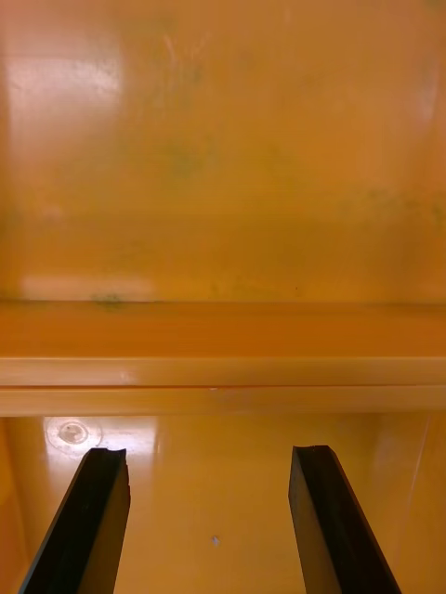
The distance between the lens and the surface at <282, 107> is 198 mm.
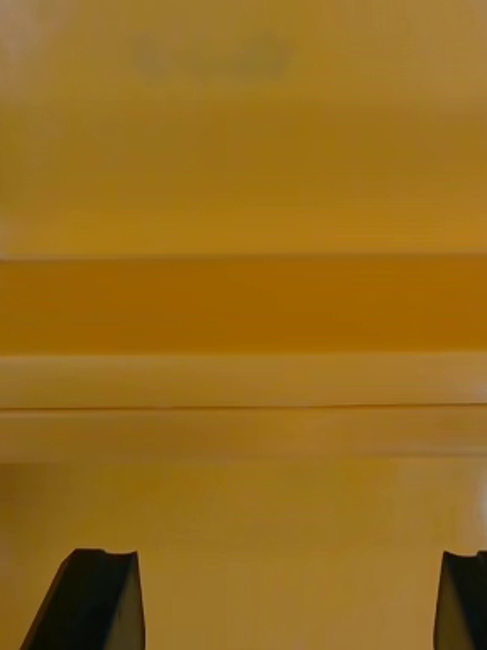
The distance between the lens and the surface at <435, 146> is 205 mm.
